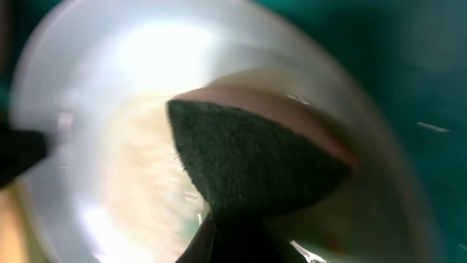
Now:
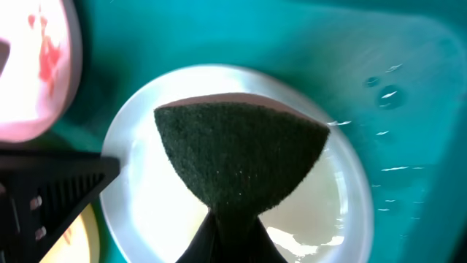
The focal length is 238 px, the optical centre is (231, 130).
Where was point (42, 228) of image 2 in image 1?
out of view
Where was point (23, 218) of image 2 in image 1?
out of view
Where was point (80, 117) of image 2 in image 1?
[11, 76]
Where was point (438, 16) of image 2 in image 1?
out of view
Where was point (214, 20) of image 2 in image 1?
out of view
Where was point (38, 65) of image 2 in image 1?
out of view
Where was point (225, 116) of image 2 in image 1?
moved
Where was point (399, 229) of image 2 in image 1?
out of view
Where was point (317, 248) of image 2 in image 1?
out of view
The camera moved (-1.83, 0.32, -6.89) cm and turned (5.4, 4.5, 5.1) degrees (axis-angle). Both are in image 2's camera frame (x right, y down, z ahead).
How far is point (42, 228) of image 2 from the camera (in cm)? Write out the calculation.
Same point in image 1: out of view, so can't triangulate
Depth by eye ≈ 13.8 cm
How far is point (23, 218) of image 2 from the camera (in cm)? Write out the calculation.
Same point in image 1: out of view, so can't triangulate
Depth by eye ≈ 12.4 cm
